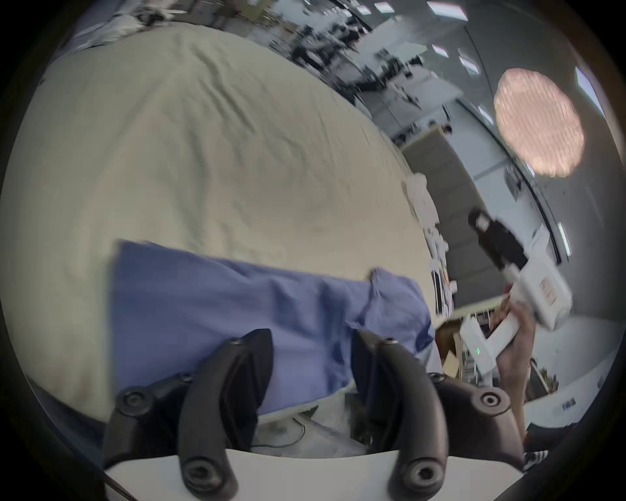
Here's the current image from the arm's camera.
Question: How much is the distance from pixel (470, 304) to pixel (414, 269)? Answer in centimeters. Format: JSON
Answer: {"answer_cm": 58.8}

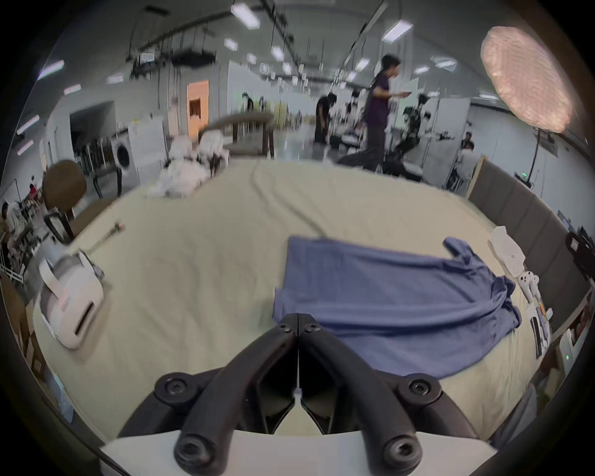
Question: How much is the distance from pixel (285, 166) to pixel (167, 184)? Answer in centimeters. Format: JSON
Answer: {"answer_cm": 52.1}

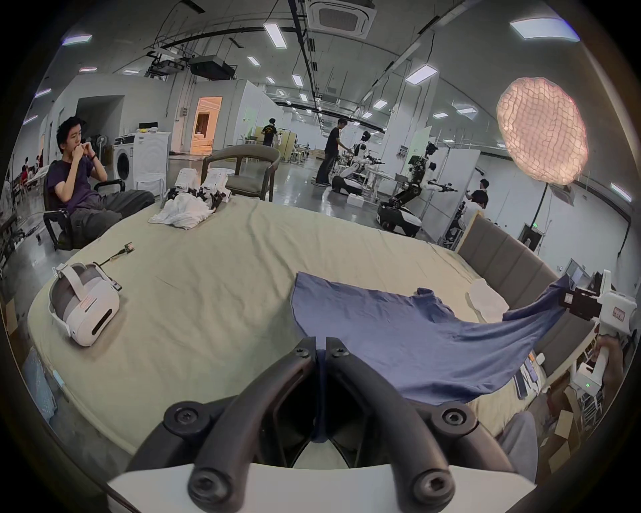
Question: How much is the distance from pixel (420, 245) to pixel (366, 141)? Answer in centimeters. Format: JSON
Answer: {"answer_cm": 359.7}

